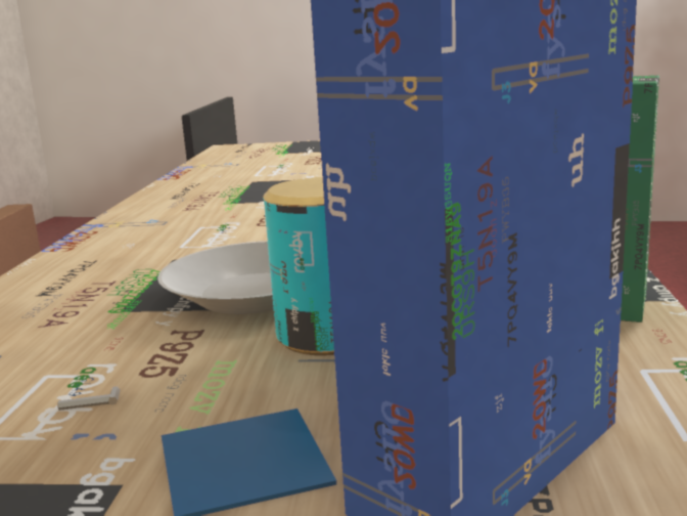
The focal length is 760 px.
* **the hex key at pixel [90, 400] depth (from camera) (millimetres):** 461
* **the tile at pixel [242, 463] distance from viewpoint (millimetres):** 387
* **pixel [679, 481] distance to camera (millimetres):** 357
